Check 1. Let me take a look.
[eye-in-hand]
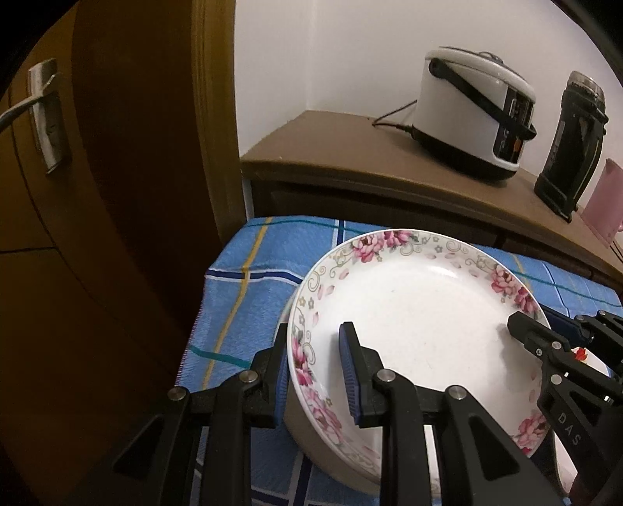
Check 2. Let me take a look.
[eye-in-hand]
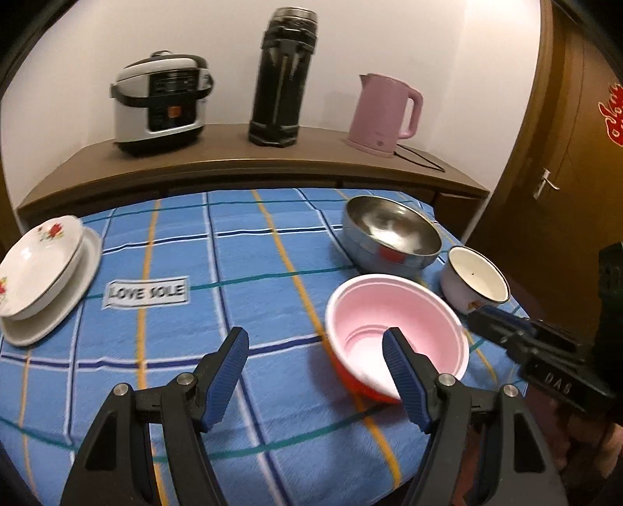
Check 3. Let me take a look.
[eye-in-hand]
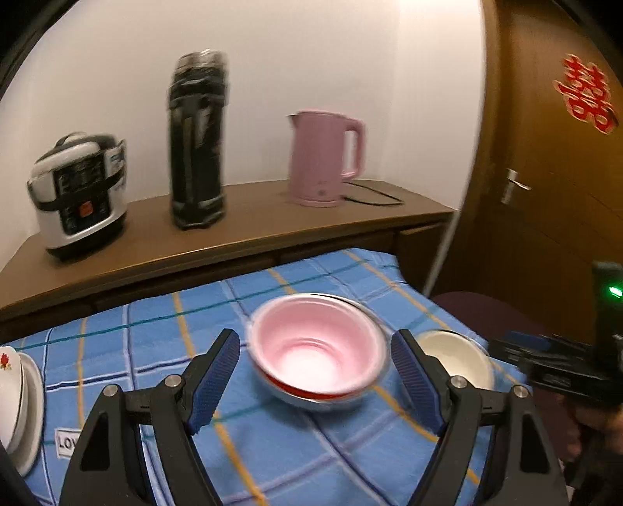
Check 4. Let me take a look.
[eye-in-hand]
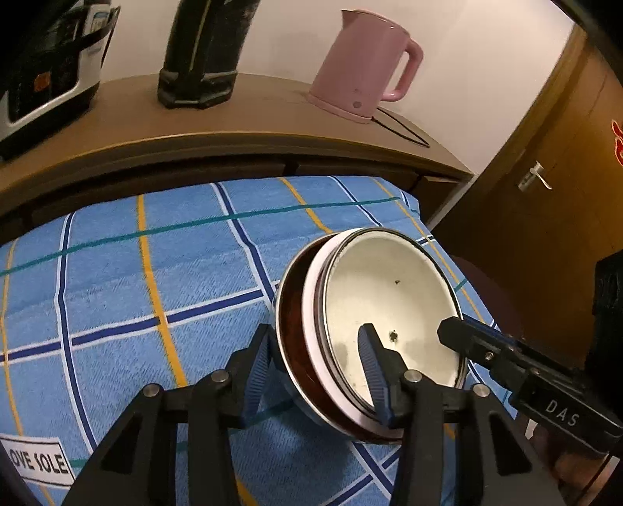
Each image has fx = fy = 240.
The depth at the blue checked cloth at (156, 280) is 14 cm.
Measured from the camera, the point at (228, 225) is 19 cm away.
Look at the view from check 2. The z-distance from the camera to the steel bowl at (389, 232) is 31 cm.
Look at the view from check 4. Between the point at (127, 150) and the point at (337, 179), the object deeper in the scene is the point at (337, 179).
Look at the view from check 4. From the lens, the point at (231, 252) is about 18 cm away.
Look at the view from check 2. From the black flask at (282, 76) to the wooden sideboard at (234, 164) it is 20 cm.
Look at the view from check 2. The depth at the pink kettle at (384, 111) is 51 cm.
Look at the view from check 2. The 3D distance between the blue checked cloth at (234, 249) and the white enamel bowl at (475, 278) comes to 34 cm.
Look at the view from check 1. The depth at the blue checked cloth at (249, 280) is 20 cm.
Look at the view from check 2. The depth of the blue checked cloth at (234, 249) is 26 cm.
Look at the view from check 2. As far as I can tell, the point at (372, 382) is 12 cm from the camera.
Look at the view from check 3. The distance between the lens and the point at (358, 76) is 69 cm.
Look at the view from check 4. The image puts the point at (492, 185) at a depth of 60 cm.
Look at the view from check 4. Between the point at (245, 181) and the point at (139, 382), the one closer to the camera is the point at (139, 382).
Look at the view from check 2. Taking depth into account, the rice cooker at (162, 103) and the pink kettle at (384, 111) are 51 cm apart.
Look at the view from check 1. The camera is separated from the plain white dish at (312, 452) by 10 cm.
